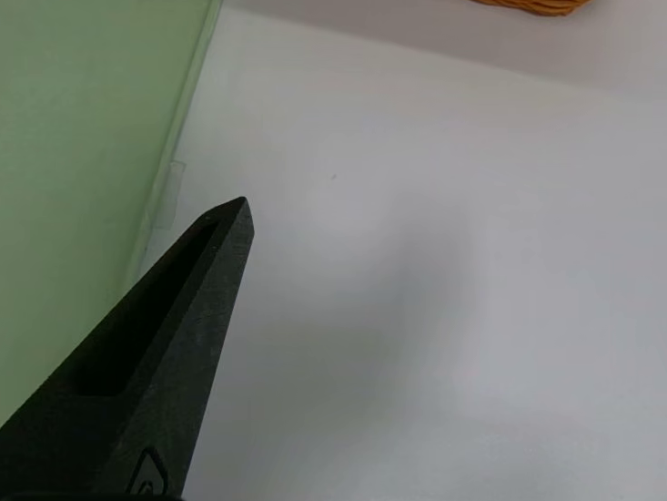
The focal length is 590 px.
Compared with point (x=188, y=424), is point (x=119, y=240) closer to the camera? nope
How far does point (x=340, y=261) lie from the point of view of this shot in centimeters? 25.2
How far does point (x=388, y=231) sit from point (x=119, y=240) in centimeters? 10.8
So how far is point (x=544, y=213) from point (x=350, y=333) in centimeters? 10.7
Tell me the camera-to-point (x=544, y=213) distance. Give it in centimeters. 26.6
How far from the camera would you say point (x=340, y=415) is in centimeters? 23.1
